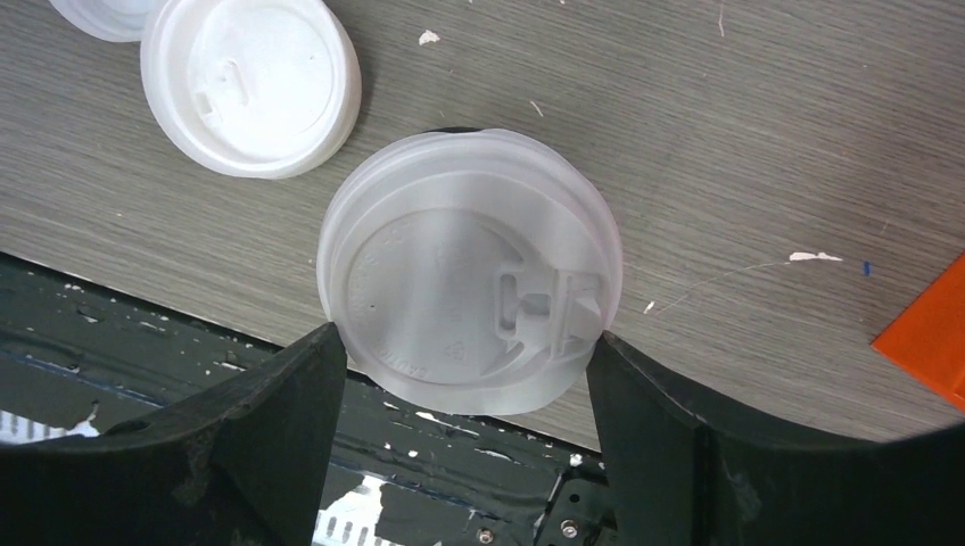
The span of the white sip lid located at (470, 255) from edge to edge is 8.3 centimetres.
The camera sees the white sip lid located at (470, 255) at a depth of 12.8 centimetres.
